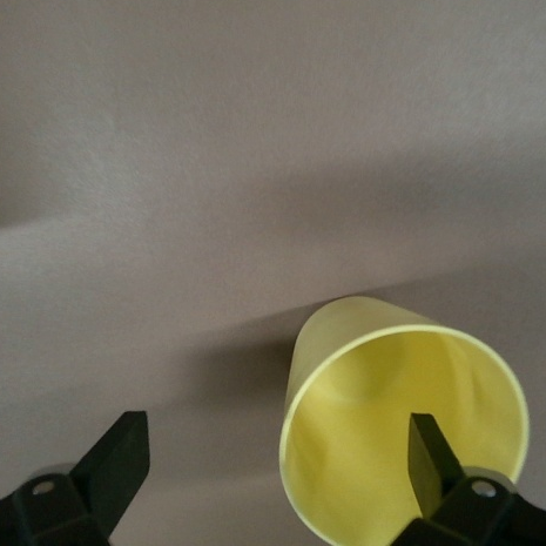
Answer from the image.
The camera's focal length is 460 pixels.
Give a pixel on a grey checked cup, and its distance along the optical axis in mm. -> I don't see the grey checked cup anywhere in the frame.
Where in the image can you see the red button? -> I can't spot any red button.
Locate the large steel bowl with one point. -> I can't answer that: there isn't a large steel bowl in the photo.
